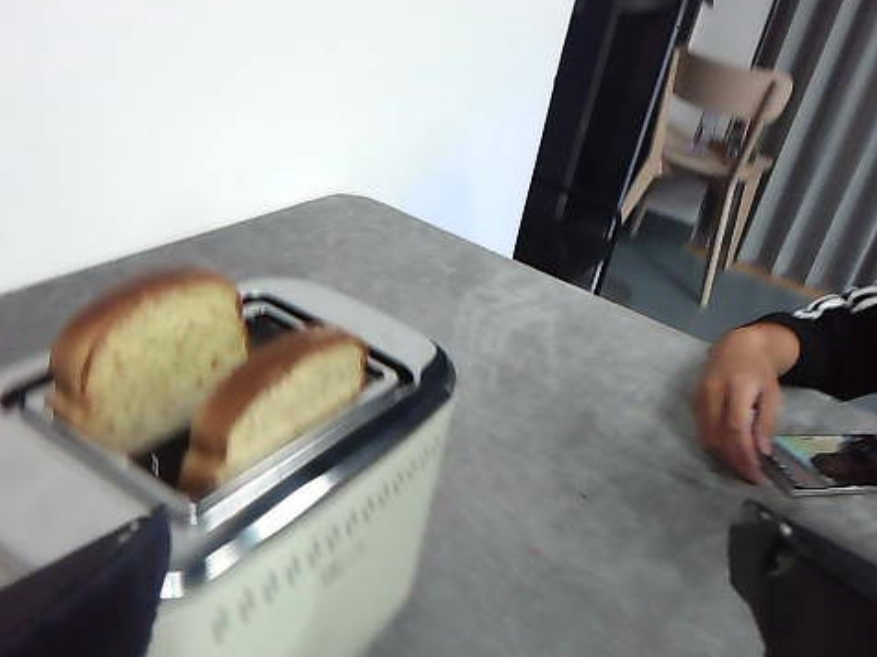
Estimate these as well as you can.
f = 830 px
> What is the depth gap between the gripper fingertips and the bread near (146, 357), along the approach direction only? Tell me briefly.
About 25.4 cm along the axis.
> how much to nudge the hand left or right for the bread near (146, 357)
Tell me briefly.
14.5 cm to the left or so.
